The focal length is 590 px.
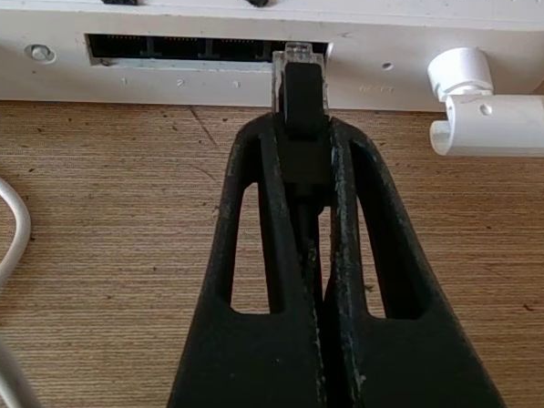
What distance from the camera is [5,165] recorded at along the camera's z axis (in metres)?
0.14

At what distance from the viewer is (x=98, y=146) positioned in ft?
0.47

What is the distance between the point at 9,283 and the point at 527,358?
0.374ft

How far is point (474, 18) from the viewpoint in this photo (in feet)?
0.43

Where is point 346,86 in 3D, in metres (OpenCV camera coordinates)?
(0.019, -0.030, 0.149)

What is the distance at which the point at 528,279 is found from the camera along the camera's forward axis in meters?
0.14

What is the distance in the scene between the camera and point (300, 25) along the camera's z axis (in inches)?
5.03

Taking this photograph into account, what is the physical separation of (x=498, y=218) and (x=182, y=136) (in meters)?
0.08

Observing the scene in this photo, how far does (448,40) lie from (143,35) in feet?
0.23

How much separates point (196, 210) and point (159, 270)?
1.7 cm

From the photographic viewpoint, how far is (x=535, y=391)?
131mm

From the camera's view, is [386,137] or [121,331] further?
[386,137]

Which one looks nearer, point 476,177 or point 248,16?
point 248,16

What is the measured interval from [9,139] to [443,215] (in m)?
0.11

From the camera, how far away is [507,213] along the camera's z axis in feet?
0.49

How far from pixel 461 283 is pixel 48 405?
9.3 centimetres

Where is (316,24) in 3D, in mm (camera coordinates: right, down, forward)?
(10, -39, 127)

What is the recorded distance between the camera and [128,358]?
123 millimetres

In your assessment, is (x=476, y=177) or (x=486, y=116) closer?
(x=486, y=116)

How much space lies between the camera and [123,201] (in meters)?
0.14

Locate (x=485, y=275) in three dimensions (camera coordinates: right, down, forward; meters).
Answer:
(0.050, 0.017, 0.142)
